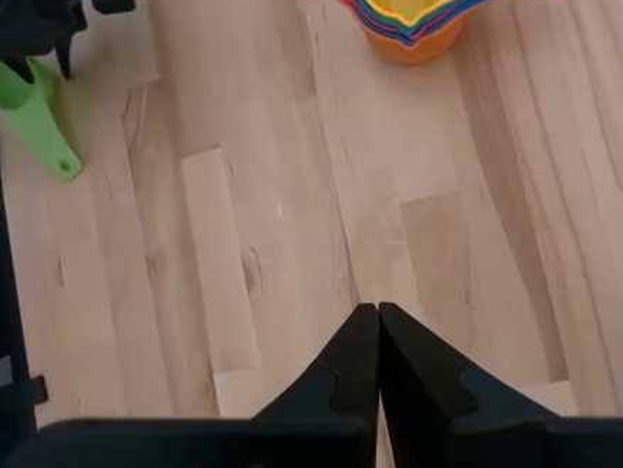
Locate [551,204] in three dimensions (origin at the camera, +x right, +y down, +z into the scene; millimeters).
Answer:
(175, -21, 325)

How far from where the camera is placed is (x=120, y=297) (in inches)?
16.87

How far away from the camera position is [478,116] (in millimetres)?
343

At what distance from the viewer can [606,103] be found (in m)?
0.32

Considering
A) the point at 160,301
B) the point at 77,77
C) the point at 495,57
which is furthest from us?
the point at 77,77

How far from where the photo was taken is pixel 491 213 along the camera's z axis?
33.7 cm

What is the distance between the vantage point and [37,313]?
0.46 metres

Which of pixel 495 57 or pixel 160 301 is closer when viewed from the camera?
pixel 495 57

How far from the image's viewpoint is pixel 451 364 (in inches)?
2.82

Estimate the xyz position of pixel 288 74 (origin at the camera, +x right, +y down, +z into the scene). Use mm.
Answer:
(-18, -134, 390)

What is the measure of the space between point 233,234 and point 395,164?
0.488ft

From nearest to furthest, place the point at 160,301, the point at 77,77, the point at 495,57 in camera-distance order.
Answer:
the point at 495,57, the point at 160,301, the point at 77,77

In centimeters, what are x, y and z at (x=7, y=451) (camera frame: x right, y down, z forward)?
(-29.2, 21.0, 45.4)

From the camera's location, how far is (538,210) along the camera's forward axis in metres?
0.33

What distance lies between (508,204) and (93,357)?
0.39 m

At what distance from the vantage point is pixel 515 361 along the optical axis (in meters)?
0.33

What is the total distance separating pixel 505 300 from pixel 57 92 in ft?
1.48

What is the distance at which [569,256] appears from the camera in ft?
1.05

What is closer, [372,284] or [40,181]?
[372,284]

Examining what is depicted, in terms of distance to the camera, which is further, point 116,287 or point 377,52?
point 116,287

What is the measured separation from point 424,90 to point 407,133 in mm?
36

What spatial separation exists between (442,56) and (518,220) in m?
0.14

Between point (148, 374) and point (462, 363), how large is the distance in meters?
0.40
